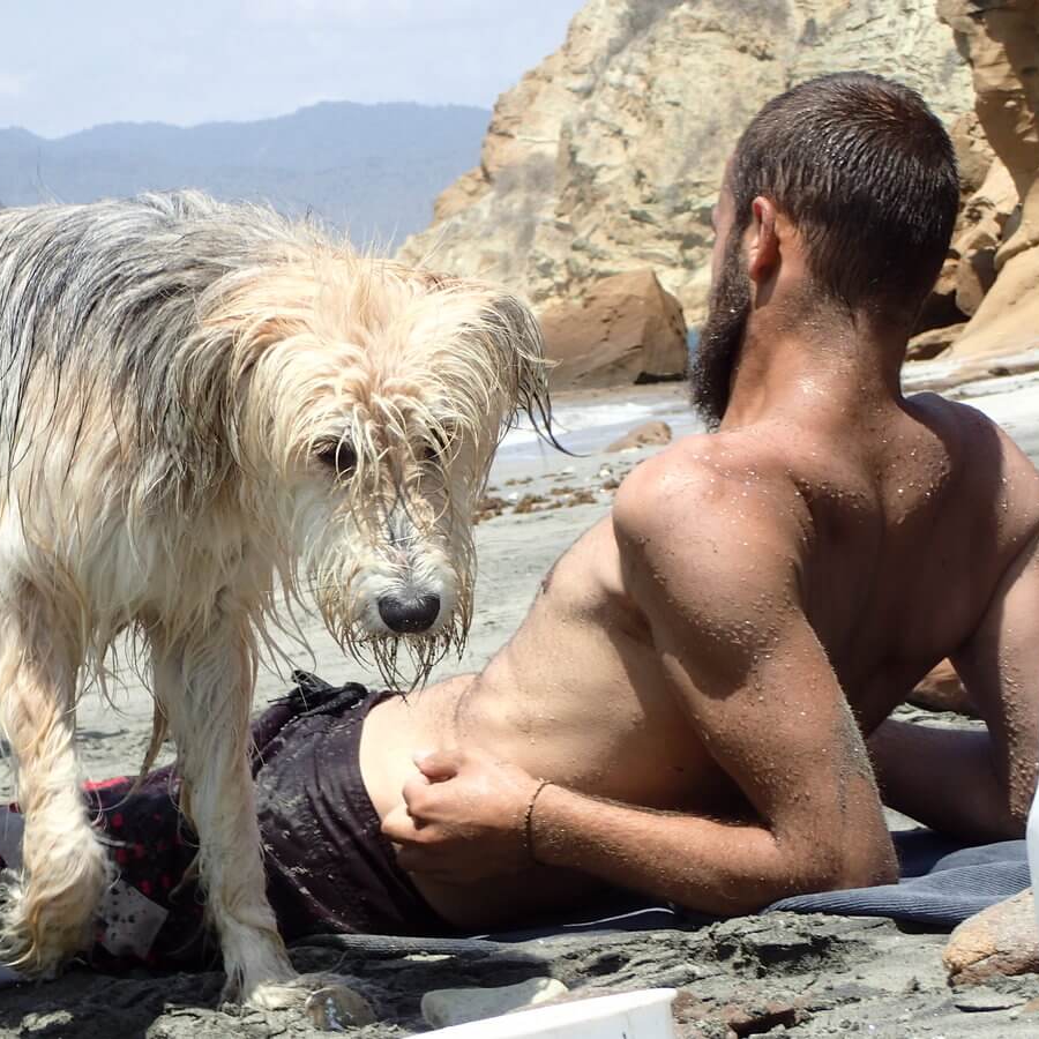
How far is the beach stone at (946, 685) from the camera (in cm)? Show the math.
Edge pixels: (906, 700), (972, 700)
Actual span ≈ 18.9 cm
Apparent span = 972 − 906 = 66 px
Focal length ≈ 1660 px
Depth = focal length × actual span ÷ apparent span = 1660 × 18.9 ÷ 66 = 475.4 cm
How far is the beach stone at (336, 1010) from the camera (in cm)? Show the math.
Edge pixels: (306, 1011), (374, 1011)
Actual span ≈ 14.3 cm
Apparent span = 374 − 306 = 68 px
Depth = focal length × actual span ÷ apparent span = 1660 × 14.3 ÷ 68 = 349.1 cm
